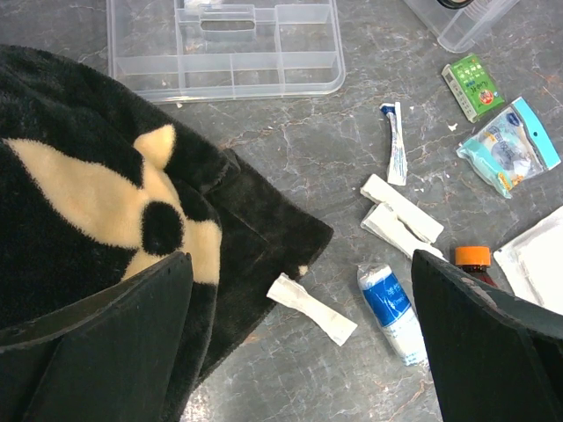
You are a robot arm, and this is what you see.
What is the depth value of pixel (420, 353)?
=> 31 cm from the camera.
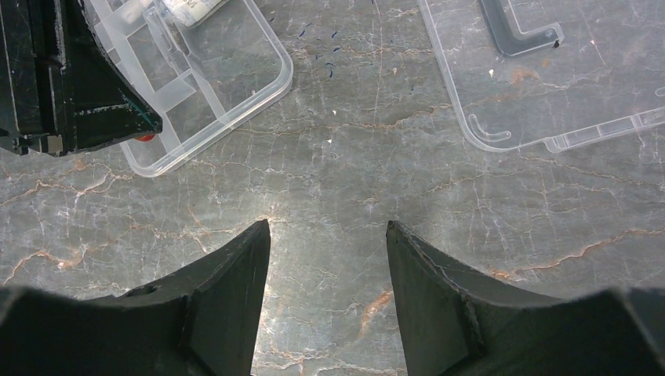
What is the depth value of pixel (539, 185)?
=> 24 cm from the camera.
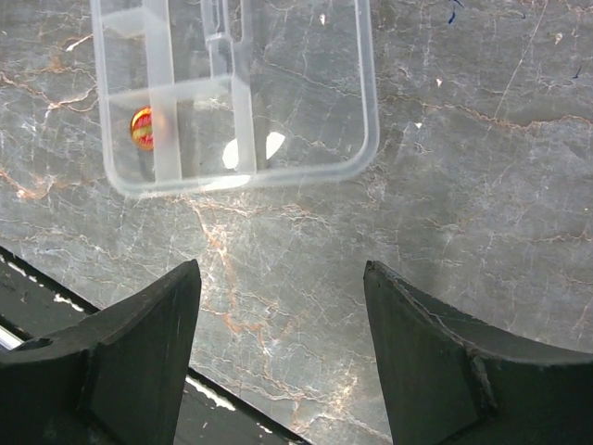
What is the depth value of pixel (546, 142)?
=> 20 cm from the camera.
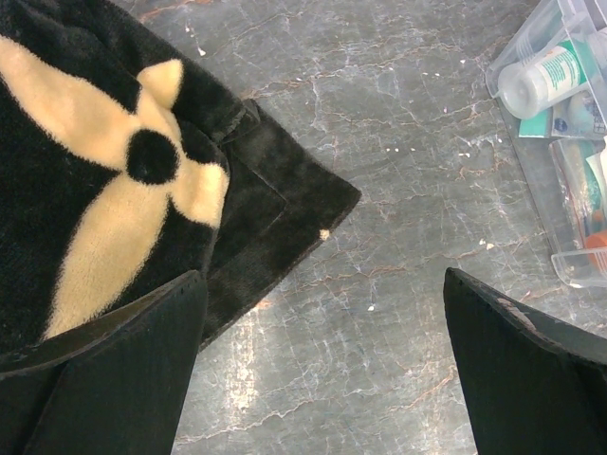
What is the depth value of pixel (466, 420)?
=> 31 cm from the camera.
